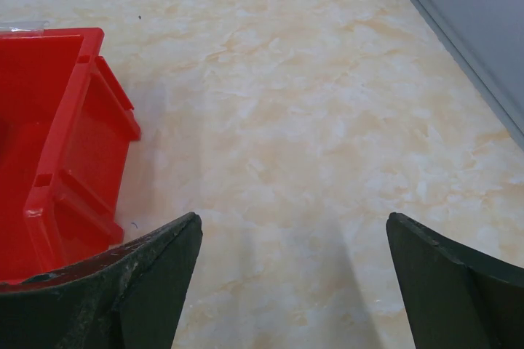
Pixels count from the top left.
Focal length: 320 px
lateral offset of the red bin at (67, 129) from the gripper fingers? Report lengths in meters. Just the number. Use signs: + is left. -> +0.121
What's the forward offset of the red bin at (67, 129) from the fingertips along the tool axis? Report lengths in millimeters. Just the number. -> 45
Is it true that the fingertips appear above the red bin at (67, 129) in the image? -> no
